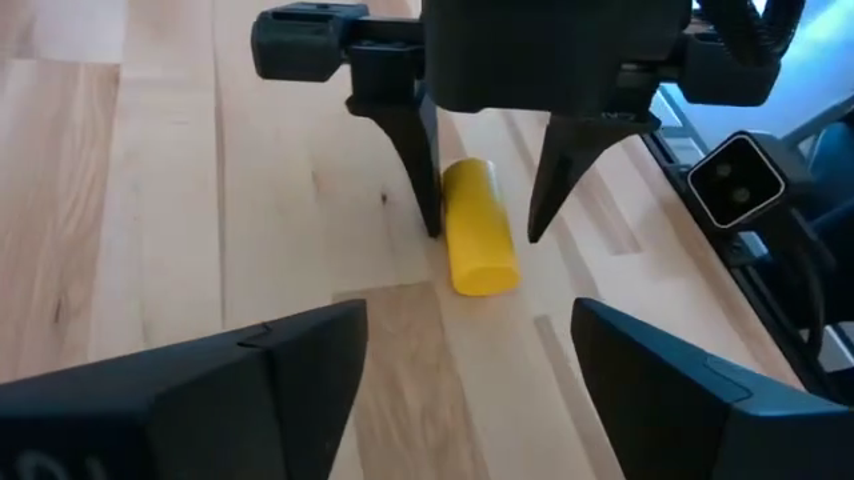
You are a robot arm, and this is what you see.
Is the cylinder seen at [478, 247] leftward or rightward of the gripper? right
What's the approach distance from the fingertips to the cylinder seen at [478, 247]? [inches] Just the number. 3.3
